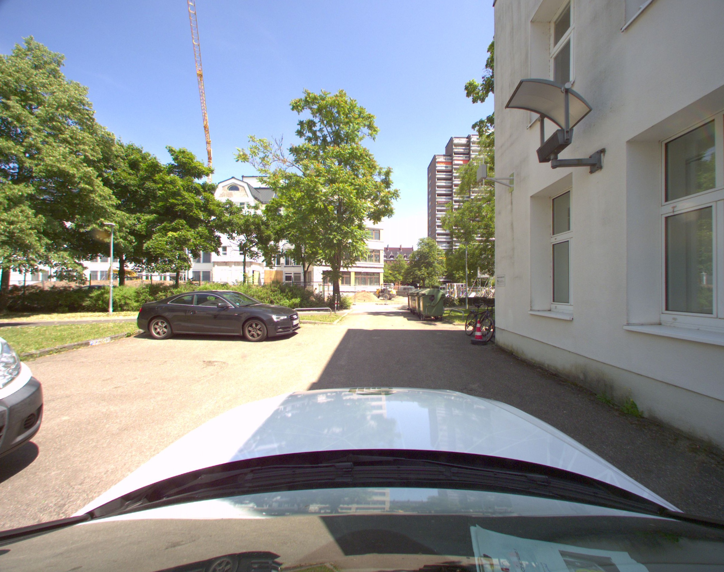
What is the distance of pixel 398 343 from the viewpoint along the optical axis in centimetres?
703

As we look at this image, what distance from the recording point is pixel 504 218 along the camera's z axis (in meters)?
6.41

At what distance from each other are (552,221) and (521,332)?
7.46ft

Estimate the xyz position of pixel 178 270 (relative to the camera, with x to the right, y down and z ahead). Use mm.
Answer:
(-10686, -801, 15381)

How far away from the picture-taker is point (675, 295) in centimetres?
343

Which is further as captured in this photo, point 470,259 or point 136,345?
point 470,259

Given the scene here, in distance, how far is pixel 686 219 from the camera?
3.30 metres

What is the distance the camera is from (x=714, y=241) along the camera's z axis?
9.13 ft

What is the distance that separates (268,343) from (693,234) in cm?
784

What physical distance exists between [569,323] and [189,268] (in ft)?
58.8

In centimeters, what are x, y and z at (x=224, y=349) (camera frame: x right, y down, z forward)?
(-340, 153, 647)

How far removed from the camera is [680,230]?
3.46 metres

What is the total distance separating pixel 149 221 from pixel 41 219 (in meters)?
4.69

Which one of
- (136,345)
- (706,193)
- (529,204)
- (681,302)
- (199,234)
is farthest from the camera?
(199,234)

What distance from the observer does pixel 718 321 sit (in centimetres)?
274

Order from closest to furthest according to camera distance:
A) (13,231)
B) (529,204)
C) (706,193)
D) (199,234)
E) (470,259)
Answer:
(706,193)
(529,204)
(13,231)
(199,234)
(470,259)

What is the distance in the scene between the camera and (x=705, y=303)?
2.85 meters

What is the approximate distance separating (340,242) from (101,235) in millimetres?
13757

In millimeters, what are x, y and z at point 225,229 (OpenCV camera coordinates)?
(-8468, -3262, 16226)

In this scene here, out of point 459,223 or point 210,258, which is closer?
point 459,223

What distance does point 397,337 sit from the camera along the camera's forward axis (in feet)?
26.5

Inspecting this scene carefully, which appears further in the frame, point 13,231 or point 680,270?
point 13,231

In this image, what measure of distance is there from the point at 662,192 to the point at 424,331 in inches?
255
